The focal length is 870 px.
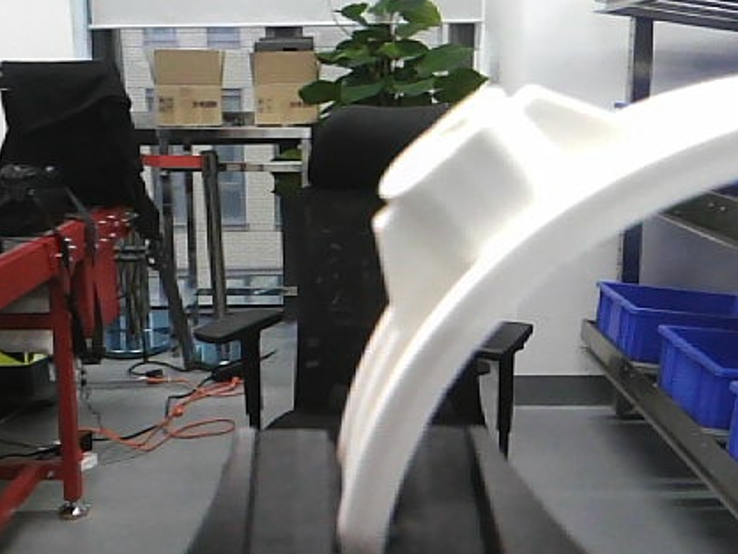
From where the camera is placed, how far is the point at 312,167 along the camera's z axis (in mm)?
2151

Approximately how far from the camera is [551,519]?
9.0 centimetres

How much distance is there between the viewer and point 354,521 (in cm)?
8.8

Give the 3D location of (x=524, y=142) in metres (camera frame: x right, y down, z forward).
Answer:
(0.015, -0.013, 0.084)

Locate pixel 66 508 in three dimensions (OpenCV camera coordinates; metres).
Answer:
(-0.812, 0.622, 2.371)

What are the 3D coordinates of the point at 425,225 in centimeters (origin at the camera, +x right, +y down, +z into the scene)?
(0.6, -0.5, 9.0)

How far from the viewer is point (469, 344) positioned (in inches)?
3.17

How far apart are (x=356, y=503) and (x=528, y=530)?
17 millimetres

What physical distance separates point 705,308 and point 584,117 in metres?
2.977

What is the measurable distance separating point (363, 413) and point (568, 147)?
3.5 cm

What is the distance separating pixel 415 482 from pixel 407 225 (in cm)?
2.8

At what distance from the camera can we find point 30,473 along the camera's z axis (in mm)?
2452

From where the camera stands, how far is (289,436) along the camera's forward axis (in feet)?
0.341

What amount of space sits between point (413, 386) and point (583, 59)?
3103 millimetres

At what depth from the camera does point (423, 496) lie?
3.65 inches

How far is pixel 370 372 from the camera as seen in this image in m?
0.100

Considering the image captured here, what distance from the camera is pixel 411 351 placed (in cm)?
8.1
